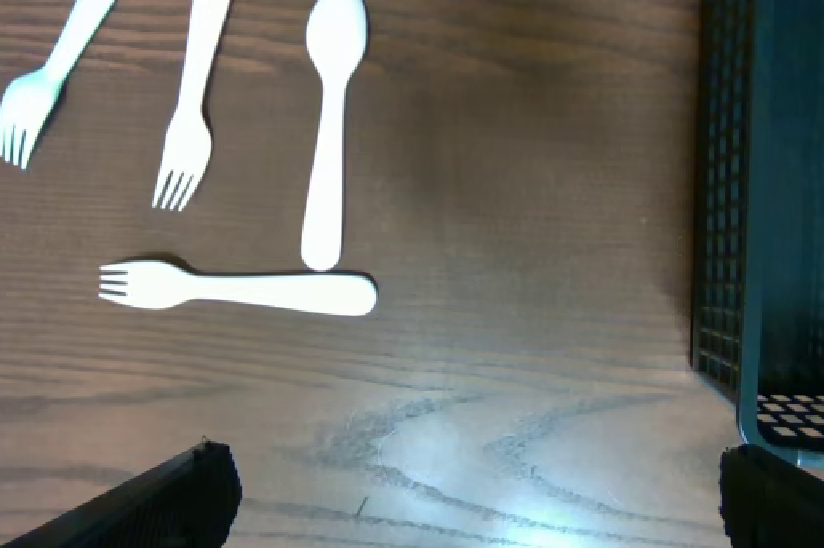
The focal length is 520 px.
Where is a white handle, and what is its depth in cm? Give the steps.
Position in the image: (336, 294)
Opposite edges: (196, 294), (376, 294)
Size in the image = 376 − 196 = 180 px
True size ≈ 10.4 cm
Distance = focal length × true size / size in the image = 520 × 10.4 / 180 = 30.0 cm
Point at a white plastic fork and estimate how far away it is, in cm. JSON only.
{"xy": [188, 136], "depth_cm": 29.3}
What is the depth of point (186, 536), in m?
0.085
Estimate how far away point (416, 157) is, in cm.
29.4
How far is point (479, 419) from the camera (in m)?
0.298
